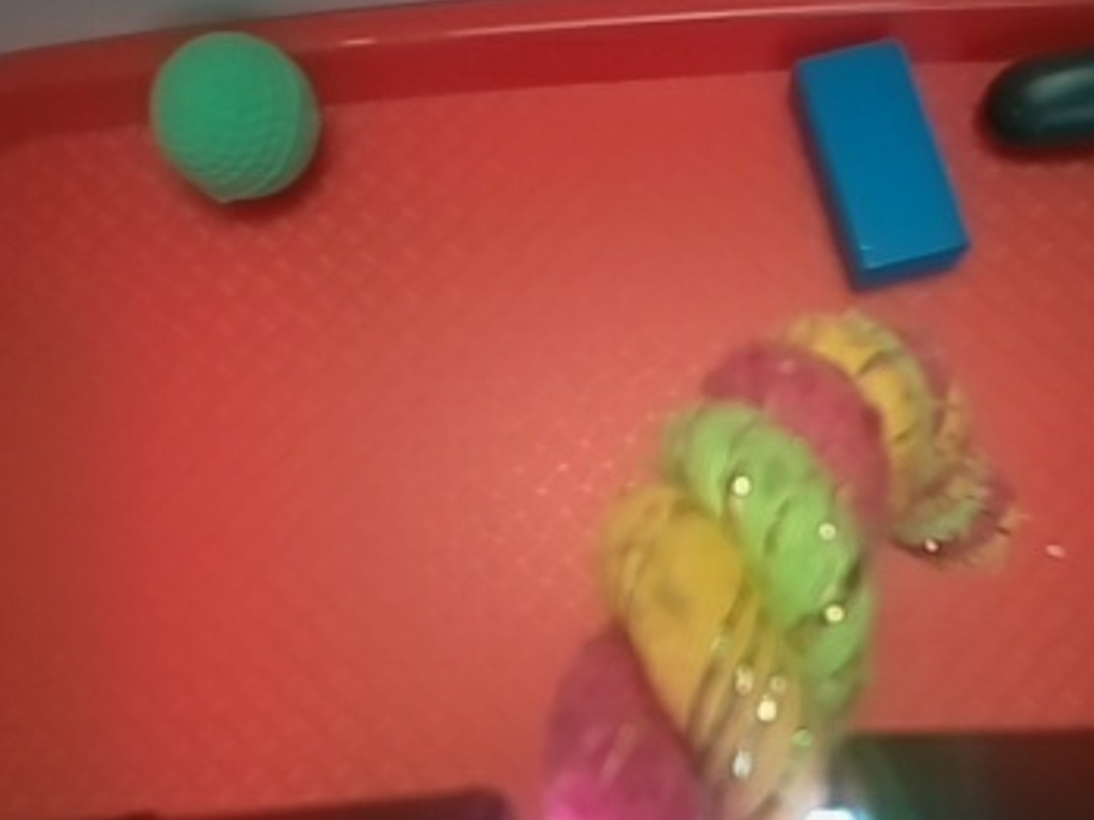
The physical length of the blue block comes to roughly 6 cm.
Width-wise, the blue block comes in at 3 cm.
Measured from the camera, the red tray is 27 cm away.
